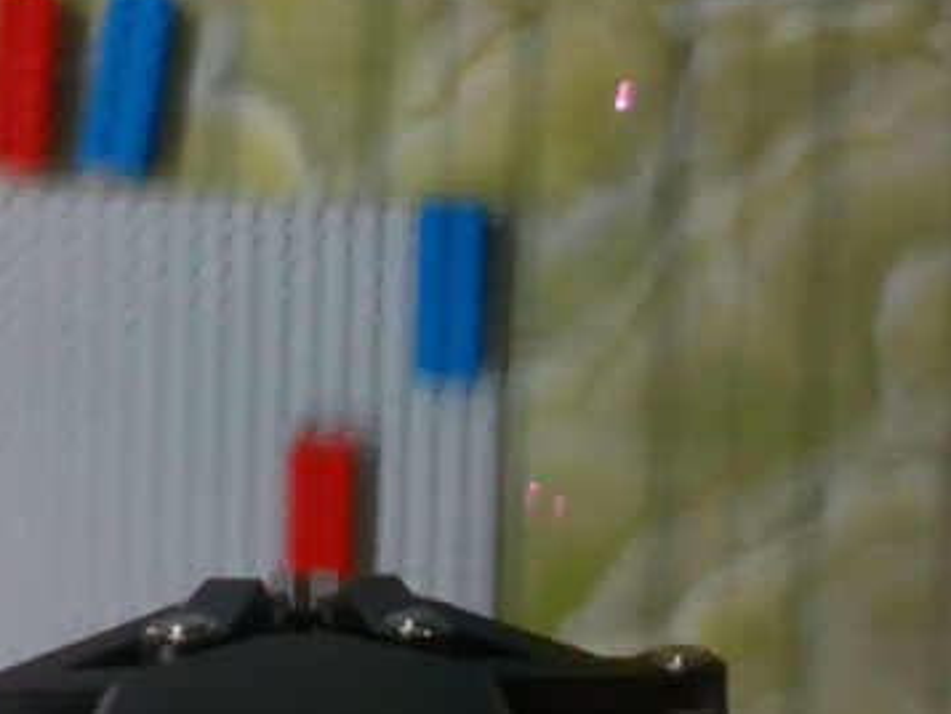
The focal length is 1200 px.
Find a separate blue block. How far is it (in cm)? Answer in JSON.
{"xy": [131, 70], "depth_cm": 29.7}
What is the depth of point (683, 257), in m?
0.315
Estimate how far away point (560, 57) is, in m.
0.312
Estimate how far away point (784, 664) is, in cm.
31.8
